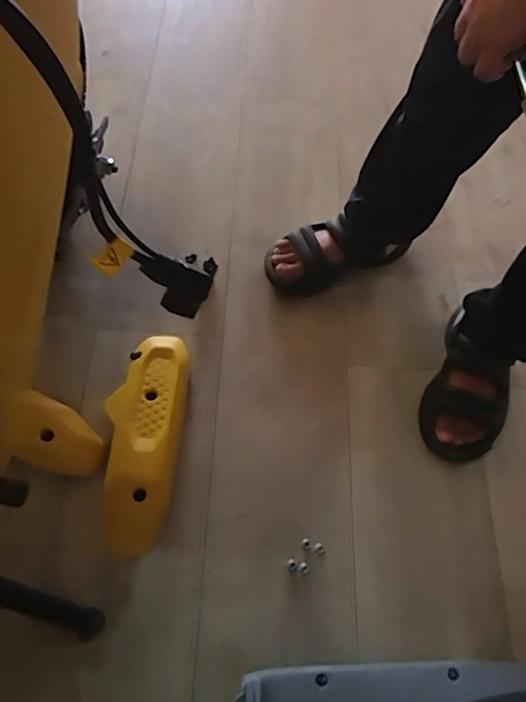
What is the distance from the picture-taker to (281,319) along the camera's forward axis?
0.792 m

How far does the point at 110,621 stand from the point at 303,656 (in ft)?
0.779

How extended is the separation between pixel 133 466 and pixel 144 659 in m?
0.225

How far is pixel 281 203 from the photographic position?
91.8 cm

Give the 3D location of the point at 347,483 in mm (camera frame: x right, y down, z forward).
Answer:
(118, 186, 687)

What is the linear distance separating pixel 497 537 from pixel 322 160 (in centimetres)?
72.2

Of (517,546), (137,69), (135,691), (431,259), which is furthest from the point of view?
(137,69)

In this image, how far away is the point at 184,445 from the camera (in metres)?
0.696

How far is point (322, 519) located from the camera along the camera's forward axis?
0.668 meters

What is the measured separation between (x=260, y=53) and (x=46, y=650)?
1.165 m

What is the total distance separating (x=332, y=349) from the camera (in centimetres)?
77.8

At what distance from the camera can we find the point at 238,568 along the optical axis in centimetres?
63.2

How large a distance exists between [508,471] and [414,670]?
30.1cm

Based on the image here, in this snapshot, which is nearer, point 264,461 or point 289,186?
point 264,461

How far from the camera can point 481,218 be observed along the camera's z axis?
3.029 feet

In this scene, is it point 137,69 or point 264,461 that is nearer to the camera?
point 264,461

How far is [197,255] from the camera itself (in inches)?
32.69

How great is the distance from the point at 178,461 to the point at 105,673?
258mm

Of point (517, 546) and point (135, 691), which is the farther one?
point (517, 546)

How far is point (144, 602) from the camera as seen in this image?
61.0 cm

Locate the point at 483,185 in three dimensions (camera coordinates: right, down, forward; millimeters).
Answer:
(429, -322, 956)

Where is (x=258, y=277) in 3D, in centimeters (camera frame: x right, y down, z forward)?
(-0.8, -12.5, 83.1)

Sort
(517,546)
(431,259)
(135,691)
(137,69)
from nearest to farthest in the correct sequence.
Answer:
(135,691) < (517,546) < (431,259) < (137,69)
